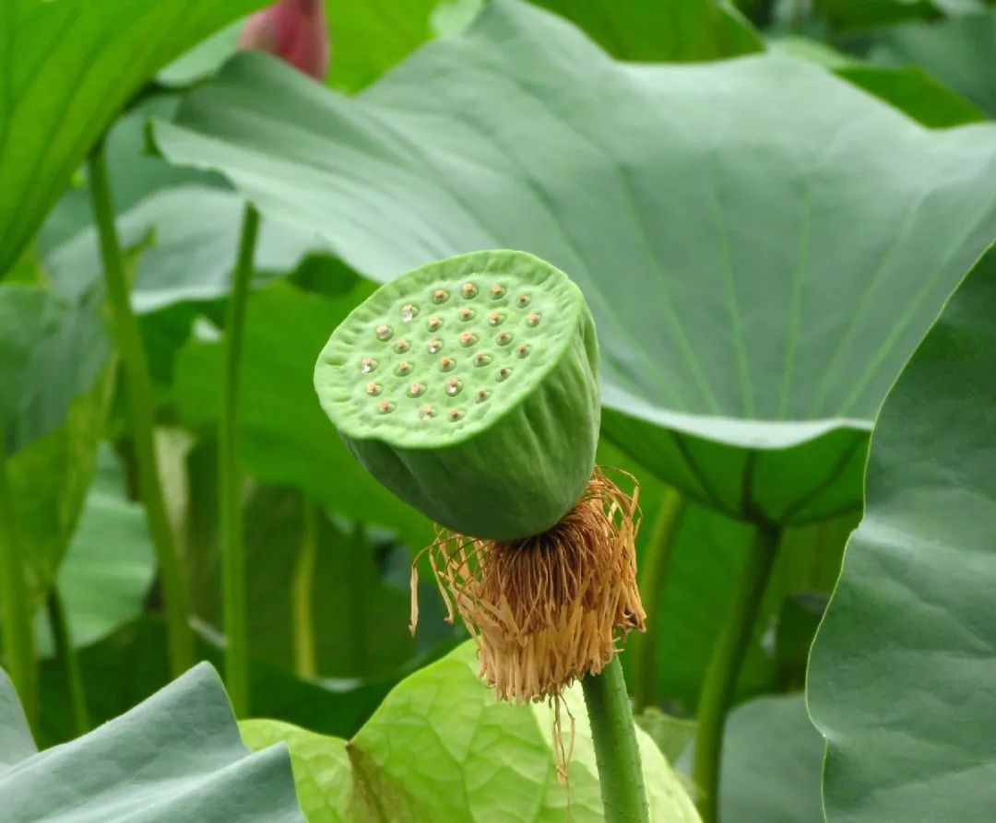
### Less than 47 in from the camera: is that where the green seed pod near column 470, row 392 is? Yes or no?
Yes.

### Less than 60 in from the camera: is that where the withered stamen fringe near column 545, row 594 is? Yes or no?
Yes.

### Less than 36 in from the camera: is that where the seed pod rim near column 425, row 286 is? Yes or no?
Yes.

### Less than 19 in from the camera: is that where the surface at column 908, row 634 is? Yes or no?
No.

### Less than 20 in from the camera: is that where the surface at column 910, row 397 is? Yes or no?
No.

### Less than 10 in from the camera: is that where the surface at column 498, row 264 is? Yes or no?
No.

